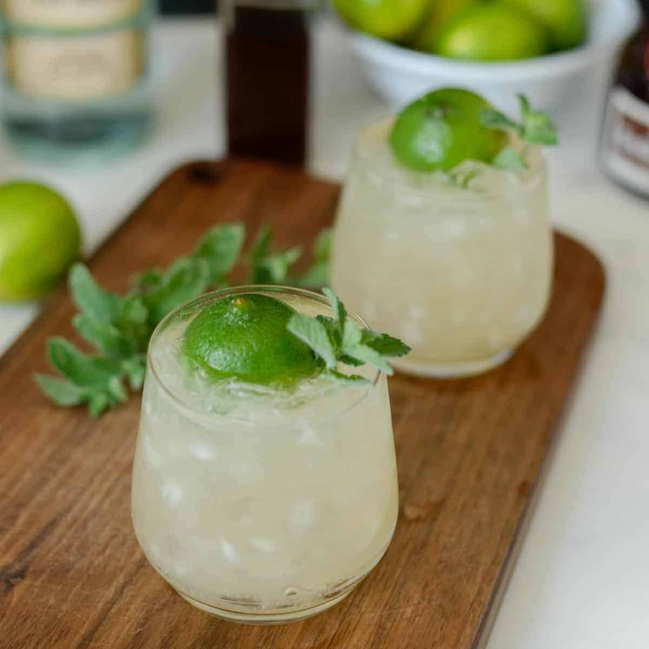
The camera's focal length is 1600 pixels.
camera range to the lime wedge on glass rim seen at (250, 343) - 52 cm.
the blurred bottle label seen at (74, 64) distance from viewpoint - 82 cm.
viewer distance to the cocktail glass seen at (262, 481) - 52 cm.
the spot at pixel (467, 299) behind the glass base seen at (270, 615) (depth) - 10 cm.
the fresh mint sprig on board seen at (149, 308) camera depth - 68 cm.
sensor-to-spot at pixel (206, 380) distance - 52 cm.
